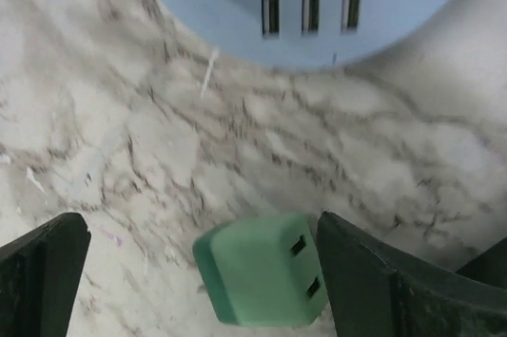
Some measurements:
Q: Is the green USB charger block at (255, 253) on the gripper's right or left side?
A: That's right.
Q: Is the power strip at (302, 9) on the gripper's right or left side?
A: That's right.
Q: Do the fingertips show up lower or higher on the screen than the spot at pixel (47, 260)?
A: The fingertips are higher in the shot.
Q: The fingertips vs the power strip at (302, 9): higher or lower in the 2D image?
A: In the 2D image, the fingertips appear lower than the power strip at (302, 9).
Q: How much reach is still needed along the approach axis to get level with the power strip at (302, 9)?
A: Approximately 0.04m.
